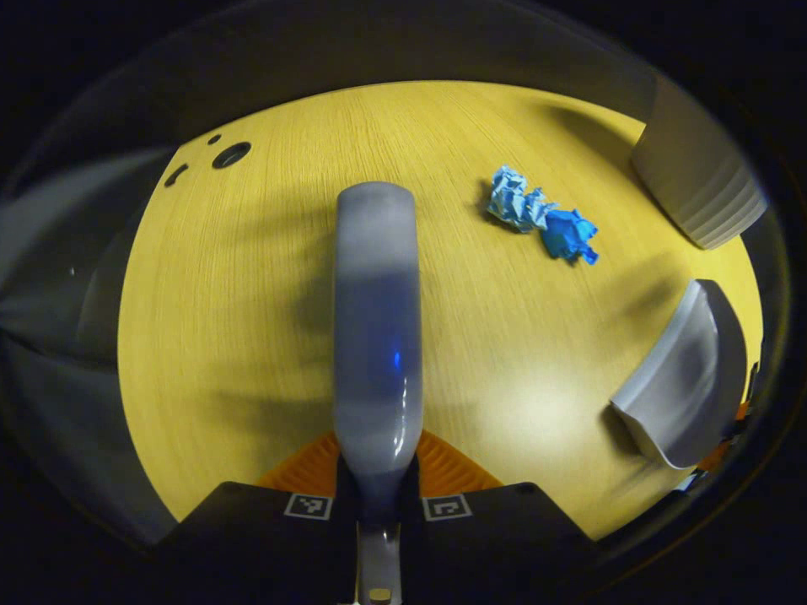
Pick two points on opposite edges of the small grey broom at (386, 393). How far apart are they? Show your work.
Actual size: about 3.7 cm
Edge pixels: (335, 393), (422, 393)
Size in the image = 422 - 335 = 87 px
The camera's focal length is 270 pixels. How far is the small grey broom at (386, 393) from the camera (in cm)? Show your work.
Depth = focal length * actual size / size in the image = 270 * 3.7 / 87 = 11.5 cm
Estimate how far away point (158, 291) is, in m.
0.192
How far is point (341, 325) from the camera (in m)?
0.114
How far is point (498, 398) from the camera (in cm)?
15.4
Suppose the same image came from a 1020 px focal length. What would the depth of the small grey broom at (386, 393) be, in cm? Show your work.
Depth = focal length * actual size / size in the image = 1020 * 3.7 / 87 = 43.4 cm
